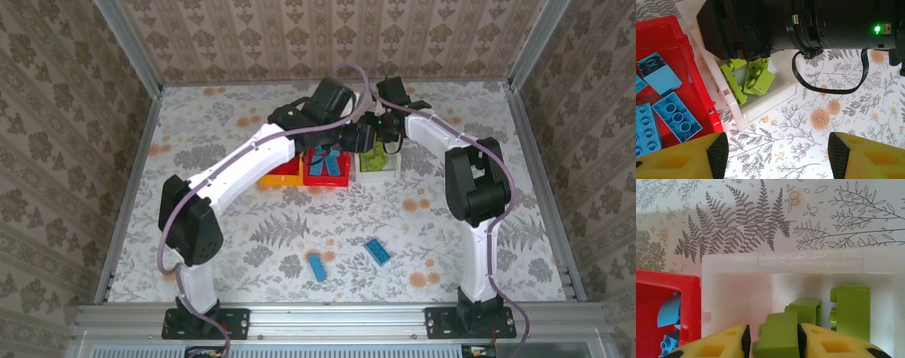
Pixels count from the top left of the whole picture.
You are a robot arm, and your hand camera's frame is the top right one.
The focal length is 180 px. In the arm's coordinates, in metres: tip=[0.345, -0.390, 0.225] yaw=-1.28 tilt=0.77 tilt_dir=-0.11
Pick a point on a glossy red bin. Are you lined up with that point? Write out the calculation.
Glossy red bin: pixel (700, 86)
Spot straight below the gripper: (732, 127)
Offset right in the picture ≈ -0.048 m
Offset up in the picture ≈ 0.050 m
Picture right, in the arm's axes = (cos(yaw), sin(yaw)) = (cos(-1.28), sin(-1.28)) = (0.287, -0.958)
Picture up, in the arm's axes = (-sin(yaw), cos(yaw)) = (0.958, 0.287)
Move = offset right * picture right + offset up * picture up = -0.048 * (0.287, -0.958) + 0.050 * (0.958, 0.287) = (0.034, 0.060) m
Target = tip + move = (0.345, -0.390) + (0.034, 0.060) = (0.379, -0.330) m
Length of the move = sqrt(0.034^2 + 0.060^2) = 0.069 m
Lined up (within 0.02 m)? 0.069 >= 0.02, so no
